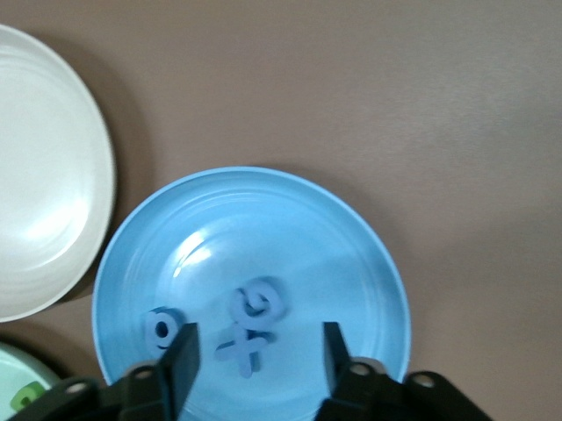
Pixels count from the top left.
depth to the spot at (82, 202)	23.3 cm
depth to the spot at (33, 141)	24.0 cm
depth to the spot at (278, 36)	21.3 cm
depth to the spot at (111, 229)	23.9 cm
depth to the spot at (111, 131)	23.4 cm
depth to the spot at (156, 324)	22.2 cm
